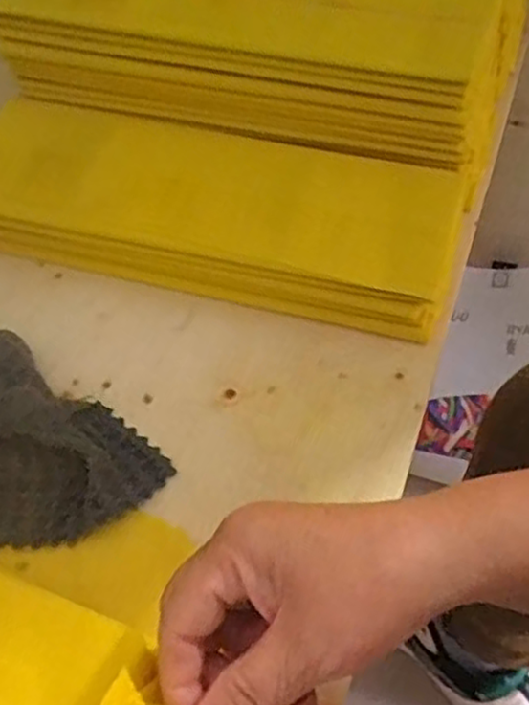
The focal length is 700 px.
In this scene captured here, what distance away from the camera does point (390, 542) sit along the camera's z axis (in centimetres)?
24.6

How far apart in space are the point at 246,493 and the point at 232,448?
0.103 ft

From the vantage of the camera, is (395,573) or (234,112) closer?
(395,573)

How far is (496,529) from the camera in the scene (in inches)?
9.88

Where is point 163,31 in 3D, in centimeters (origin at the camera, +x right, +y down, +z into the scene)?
(-7.5, -23.9, 51.6)

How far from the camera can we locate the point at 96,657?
0.960 ft

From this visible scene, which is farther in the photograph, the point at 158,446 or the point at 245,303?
the point at 245,303

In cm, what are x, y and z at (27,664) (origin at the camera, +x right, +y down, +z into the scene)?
(-10.1, 13.3, 29.9)

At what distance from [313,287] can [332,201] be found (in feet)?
0.208

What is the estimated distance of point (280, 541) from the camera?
9.76 inches

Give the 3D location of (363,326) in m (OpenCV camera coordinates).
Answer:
(0.066, -0.017, 0.467)

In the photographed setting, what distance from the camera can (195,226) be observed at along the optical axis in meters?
0.471

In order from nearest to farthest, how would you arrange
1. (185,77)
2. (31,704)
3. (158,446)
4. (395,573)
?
(395,573) → (31,704) → (158,446) → (185,77)

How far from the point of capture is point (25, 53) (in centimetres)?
54.4

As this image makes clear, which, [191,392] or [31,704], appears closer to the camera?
[31,704]

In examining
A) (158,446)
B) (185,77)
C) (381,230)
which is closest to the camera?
(158,446)

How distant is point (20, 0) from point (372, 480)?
43.6 cm

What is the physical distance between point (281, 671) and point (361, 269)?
10.58 inches

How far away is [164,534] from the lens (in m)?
0.385

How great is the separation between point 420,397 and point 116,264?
0.231 meters

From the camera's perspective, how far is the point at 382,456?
1.348 feet

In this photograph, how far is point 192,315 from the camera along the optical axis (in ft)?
1.585

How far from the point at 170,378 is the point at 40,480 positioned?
0.102 meters
